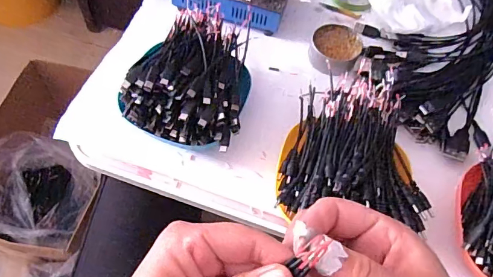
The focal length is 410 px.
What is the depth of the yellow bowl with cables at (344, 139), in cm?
43.2
